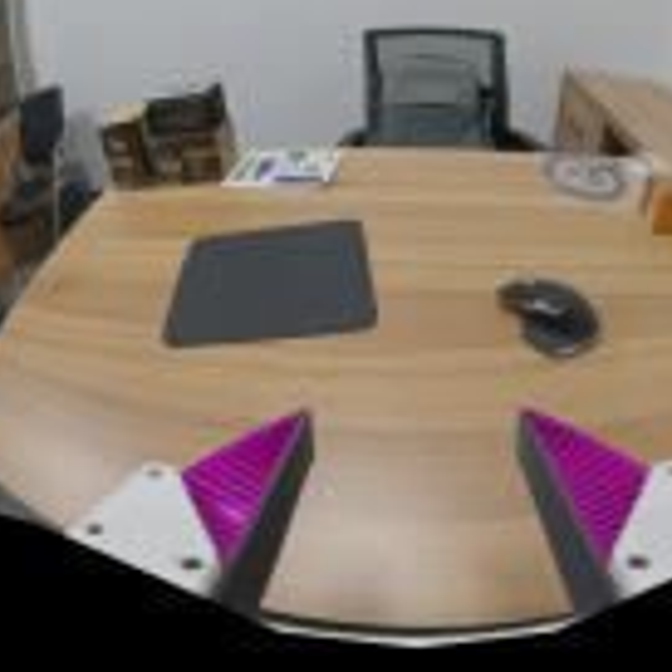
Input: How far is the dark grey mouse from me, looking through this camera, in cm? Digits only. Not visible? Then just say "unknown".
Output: 41.8
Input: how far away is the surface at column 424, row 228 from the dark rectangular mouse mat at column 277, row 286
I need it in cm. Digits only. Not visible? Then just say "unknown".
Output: 22.0
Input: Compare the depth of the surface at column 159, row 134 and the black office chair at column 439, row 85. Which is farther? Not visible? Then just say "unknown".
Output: black office chair at column 439, row 85
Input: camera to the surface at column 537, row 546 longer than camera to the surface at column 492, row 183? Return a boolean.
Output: False
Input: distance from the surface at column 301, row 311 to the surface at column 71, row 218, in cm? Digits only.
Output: 219.0
